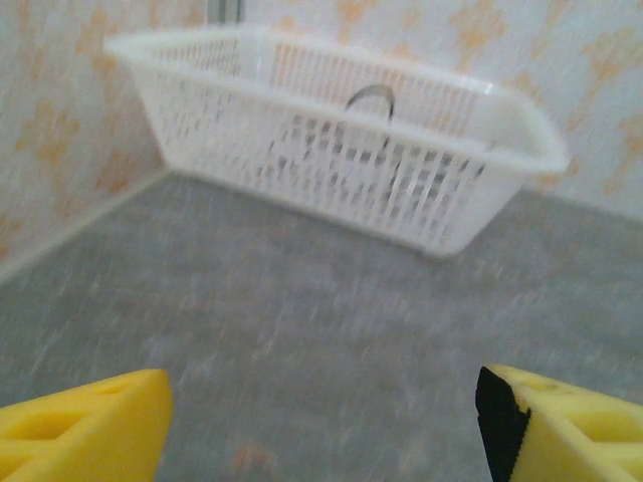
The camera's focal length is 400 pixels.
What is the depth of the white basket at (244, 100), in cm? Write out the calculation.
True size ≈ 28.7 cm
Edges: (136, 81), (521, 184)
Size in the image = sqrt((521 - 136)^2 + (184 - 81)^2) = 399 px
Depth = focal length * true size / size in the image = 400 * 28.7 / 399 = 28.8 cm
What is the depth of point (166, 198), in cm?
32.6
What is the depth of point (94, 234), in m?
0.273
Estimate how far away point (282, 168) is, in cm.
31.1
